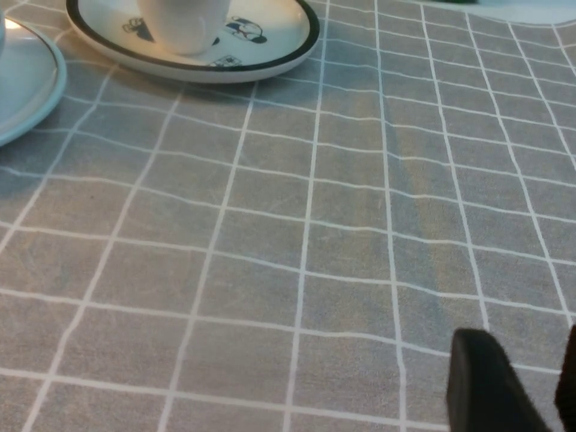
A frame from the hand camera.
Which is nearest the camera out of the surface at column 385, row 69 and the surface at column 318, row 400?
the surface at column 318, row 400
Could you tell me how far apart the surface at column 163, row 407 and the surface at column 248, row 68 really are?
24.6 cm
depth from camera for the surface at column 163, row 407
22.1 cm
How far into the scene is the surface at column 248, row 68, counting from the camera?
38.8 cm
